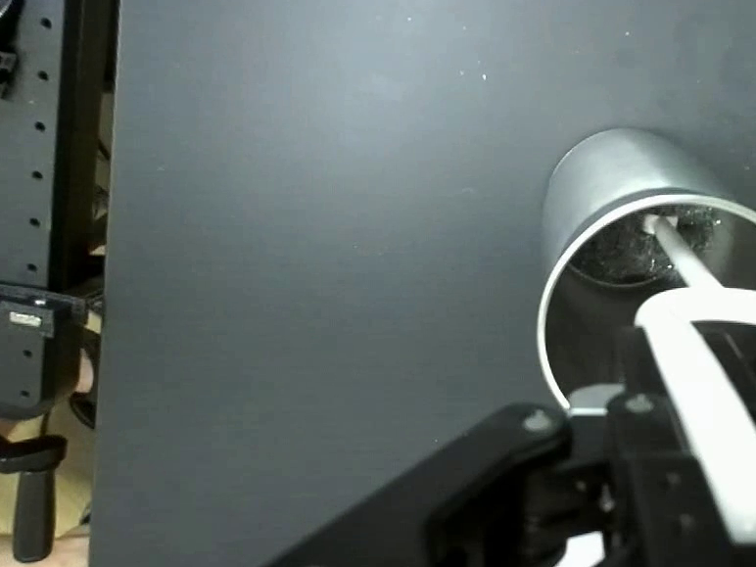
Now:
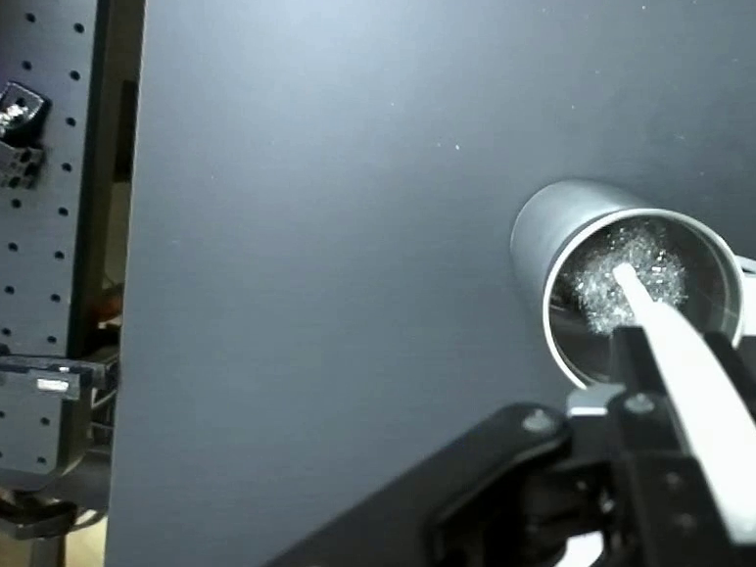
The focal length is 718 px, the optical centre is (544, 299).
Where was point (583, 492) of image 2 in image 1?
on the gripper
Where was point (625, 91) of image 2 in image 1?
[692, 17]
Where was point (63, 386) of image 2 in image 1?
[36, 321]
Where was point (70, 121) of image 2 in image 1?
[46, 23]
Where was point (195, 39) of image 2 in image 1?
out of view
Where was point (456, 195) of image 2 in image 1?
[479, 134]
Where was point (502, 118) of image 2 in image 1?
[539, 43]
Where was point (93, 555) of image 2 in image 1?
hidden
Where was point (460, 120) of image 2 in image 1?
[488, 44]
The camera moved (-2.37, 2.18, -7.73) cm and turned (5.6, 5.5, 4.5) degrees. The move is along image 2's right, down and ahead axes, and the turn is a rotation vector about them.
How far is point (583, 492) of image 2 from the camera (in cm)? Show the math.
Same point in image 1: it moves with the camera, so can't triangulate
Depth by eye ~ 12.2 cm
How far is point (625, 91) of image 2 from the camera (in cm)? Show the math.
Same point in image 1: (692, 17)
Lens distortion: small
With the camera's turn undone = (692, 17) rotated by (-5.6, -5.5, -4.5) degrees = (599, 91)
Parallax in x = 599 - 625 = -26 px
Pixels from centre = 599 - 544 = 55 px
Depth = (focal length * move right - pixels from centre * move ahead) / parallax = (718 * (-2.37) - 55 * (-7.73)) / (-26) = (-1701.66 - (-425.15)) / (-26) = -1276.51 / (-26) = 49.1 cm
